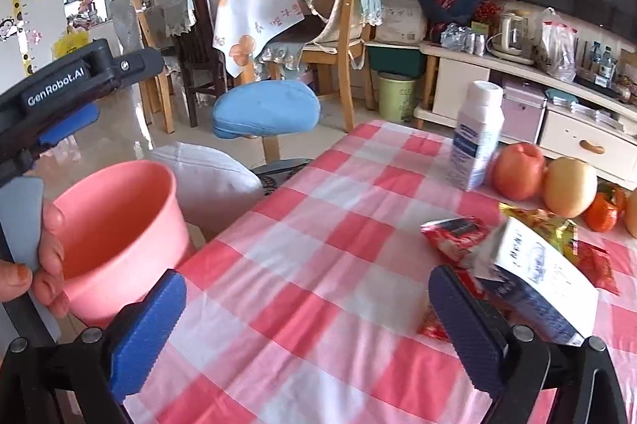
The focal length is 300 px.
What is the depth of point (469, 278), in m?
0.228
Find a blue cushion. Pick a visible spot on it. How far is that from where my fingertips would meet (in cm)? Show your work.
Where the fingertips would meet: at (308, 268), depth ≈ 12.9 cm
Blue cushion: at (262, 109), depth ≈ 69.2 cm
Ahead = object depth − fingertip depth = 69.2 − 12.9 = 56.3 cm
Right of the fingertips ≈ -10.3 cm
Down from the fingertips ≈ -21.5 cm
Straight-line distance = √(ahead² + right² + down²) = √(56.3² + (-10.3)² + (-21.5)²) = 61.1 cm
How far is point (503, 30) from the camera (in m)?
0.982
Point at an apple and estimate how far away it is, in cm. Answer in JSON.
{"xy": [518, 169], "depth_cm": 30.4}
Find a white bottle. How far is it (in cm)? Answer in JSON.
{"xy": [479, 120], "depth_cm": 30.0}
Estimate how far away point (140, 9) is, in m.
1.221
